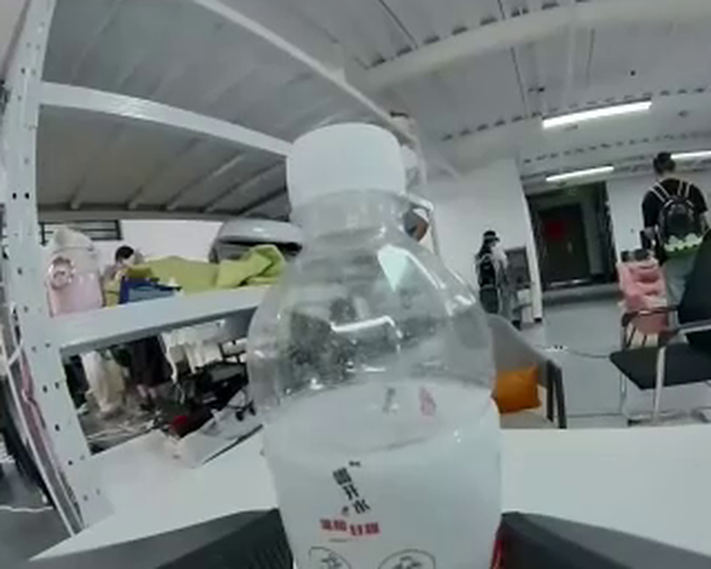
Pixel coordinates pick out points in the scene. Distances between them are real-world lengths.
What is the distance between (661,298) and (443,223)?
362.1 cm

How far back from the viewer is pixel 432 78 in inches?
121.56

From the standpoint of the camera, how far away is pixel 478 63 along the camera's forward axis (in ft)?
9.323

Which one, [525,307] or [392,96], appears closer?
[392,96]

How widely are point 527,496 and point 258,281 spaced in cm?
76.3

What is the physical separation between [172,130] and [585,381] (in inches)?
113.04

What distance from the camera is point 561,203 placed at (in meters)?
5.227

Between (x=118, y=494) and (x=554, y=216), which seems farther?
(x=554, y=216)

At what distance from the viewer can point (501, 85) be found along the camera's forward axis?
126.60 inches

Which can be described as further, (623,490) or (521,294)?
(521,294)

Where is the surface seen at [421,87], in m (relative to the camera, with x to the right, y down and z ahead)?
(0.617, -2.018, 3.242)

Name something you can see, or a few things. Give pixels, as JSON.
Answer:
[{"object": "bottle", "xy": [378, 438]}]

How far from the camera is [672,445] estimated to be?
22.6 centimetres

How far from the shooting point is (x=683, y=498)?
157 millimetres

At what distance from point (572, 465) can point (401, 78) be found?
318.0 cm

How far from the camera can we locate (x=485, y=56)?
273.1 cm

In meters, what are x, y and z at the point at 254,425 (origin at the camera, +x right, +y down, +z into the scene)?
(-0.278, 0.366, 0.828)

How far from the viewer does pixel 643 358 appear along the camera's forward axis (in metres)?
1.247
